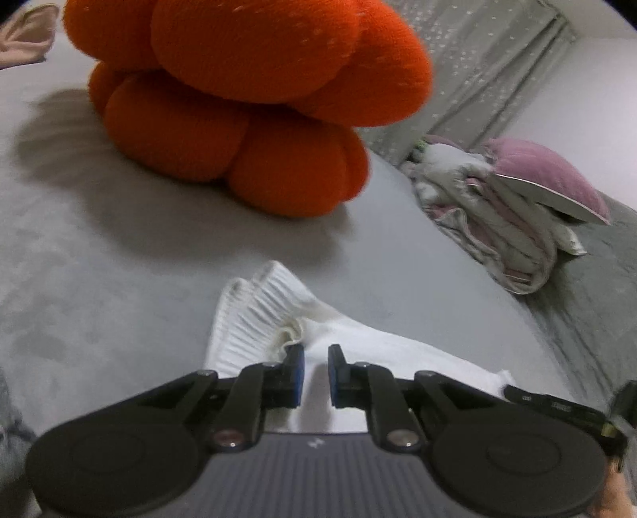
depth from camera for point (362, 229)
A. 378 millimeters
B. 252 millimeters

A. 378 millimeters

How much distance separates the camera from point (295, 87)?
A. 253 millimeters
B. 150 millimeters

B. 150 millimeters

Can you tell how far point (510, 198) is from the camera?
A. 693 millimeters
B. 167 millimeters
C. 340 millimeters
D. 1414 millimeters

A. 693 millimeters

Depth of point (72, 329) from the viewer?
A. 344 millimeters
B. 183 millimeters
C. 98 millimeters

C. 98 millimeters

